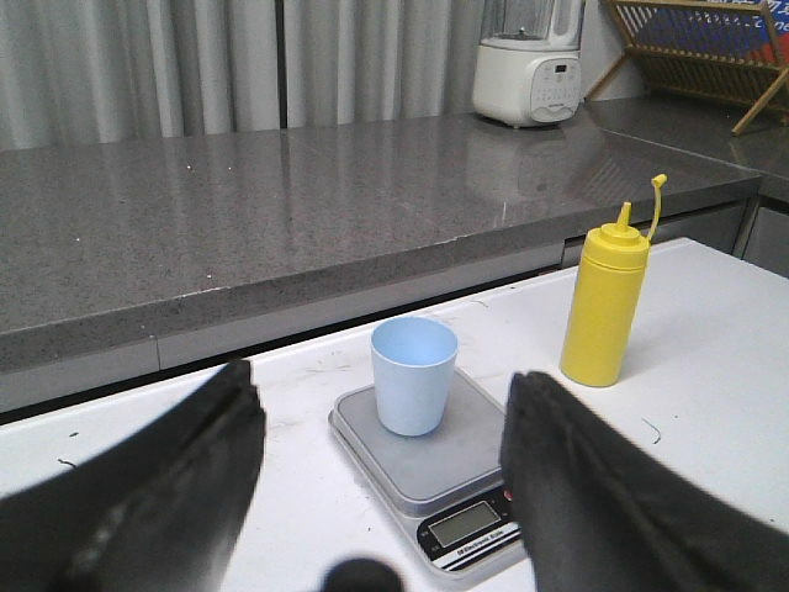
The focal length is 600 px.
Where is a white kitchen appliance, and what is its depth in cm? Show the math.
Location: (527, 79)
Edge pixels: (477, 61), (579, 65)
Apparent size = sqrt((579 - 477)^2 + (65 - 61)^2) = 102 px
Physical size: about 22.0 cm
Depth = focal length * physical size / apparent size = 600 * 22.0 / 102 = 129.4 cm
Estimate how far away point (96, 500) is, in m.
0.069
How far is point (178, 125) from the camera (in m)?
1.166
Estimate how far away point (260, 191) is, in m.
0.908
